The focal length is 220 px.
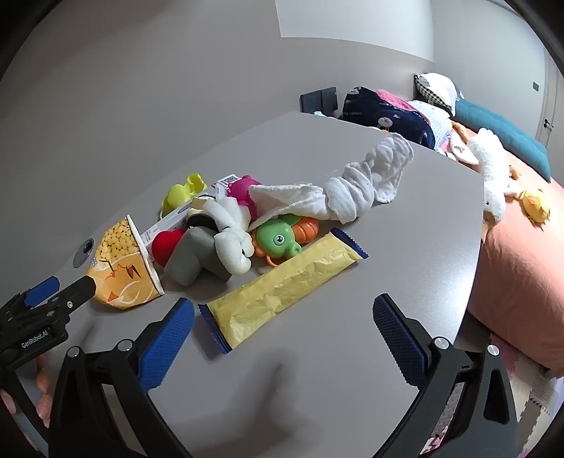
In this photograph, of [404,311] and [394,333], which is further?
[404,311]

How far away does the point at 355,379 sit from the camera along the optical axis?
0.431 ft

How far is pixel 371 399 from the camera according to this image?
0.118m

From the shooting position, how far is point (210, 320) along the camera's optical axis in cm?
15.8

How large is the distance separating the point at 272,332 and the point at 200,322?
6.8 cm

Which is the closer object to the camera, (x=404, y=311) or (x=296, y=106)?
(x=404, y=311)

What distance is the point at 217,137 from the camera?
1.381ft

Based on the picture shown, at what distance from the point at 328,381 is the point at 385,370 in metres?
0.046

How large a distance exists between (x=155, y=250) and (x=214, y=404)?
0.512ft

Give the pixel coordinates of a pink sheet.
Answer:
(522,275)

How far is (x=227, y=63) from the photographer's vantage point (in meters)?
0.331

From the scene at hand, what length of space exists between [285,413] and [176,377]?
9.7cm

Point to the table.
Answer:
(405, 229)

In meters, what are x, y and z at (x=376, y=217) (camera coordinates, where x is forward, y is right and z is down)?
(0.234, 0.108, -0.022)

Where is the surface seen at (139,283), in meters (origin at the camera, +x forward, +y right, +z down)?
(0.187, -0.151, 0.048)

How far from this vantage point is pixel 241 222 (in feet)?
0.621

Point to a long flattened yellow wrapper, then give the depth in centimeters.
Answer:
(285,285), 16.7 centimeters

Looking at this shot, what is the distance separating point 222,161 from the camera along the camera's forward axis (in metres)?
0.371

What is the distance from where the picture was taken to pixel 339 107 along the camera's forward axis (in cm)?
64.8

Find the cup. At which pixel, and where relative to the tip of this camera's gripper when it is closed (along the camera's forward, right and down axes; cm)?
(123,271), offset (5.6, -17.3, 0.0)

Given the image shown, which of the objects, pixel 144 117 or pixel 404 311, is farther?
pixel 144 117
